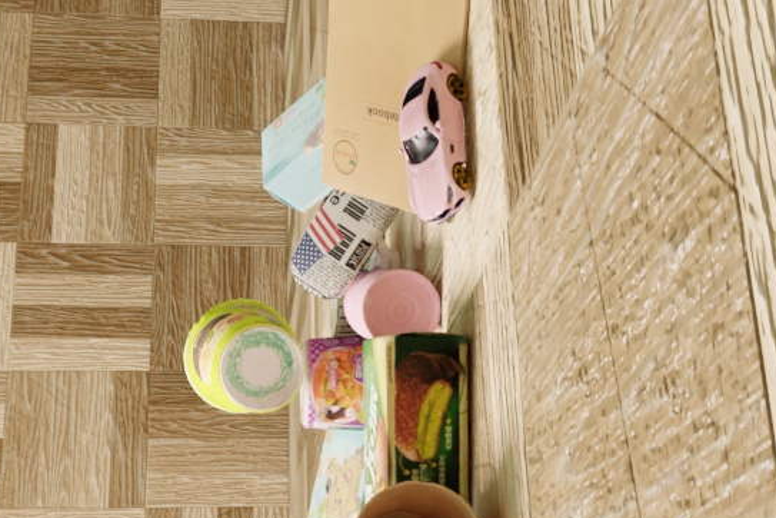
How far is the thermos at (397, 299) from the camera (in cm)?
114.5
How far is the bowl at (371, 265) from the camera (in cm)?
130.0
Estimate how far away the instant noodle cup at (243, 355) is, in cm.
122.3
